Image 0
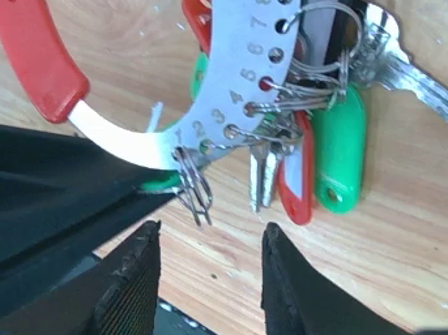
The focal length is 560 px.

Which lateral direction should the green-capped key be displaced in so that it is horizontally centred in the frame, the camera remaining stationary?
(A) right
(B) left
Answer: (B)
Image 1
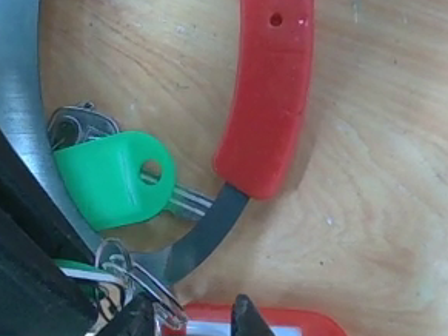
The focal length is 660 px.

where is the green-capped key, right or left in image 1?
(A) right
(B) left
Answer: (B)
